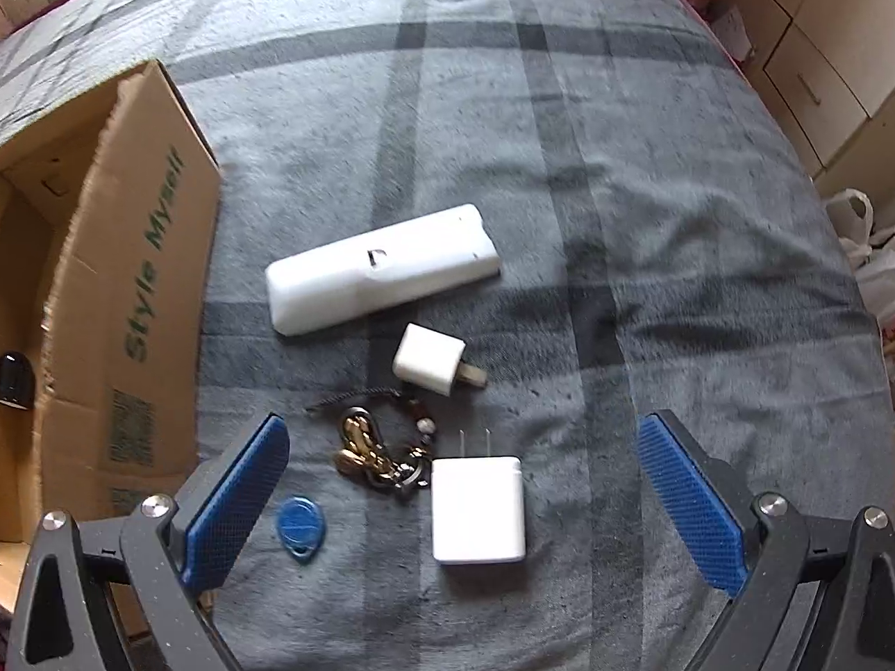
Operator: Checking: how far is the white remote at (381, 278) from my camera right now (centimeters)? Tell me briefly.
Robot: Approximately 22.9 cm.
Operator: Checking: how far is the large white charger at (478, 511) from my camera right now (centimeters)? Tell me briefly.
Robot: Approximately 17.3 cm.
Operator: Checking: how far is the blue tag at (299, 525) from my camera right now (centimeters)? Tell me briefly.
Robot: Approximately 18.0 cm.
Operator: Checking: how far is the box at (148, 254) from my camera right now (centimeters)? Tell me briefly.
Robot: Approximately 17.5 cm.
Operator: Checking: how far is the small white plug at (430, 355) from my camera right now (centimeters)? Tell me briefly.
Robot: Approximately 20.4 cm.
Operator: Can u tell how long the white remote at (381, 278) is
Use centimeters. Tell me briefly.
Robot: I make the white remote at (381, 278) about 13.2 cm.
Operator: What would you say the width of the white remote at (381, 278) is (centimeters)? Tell me briefly.
Robot: I'd estimate 4.6 cm.
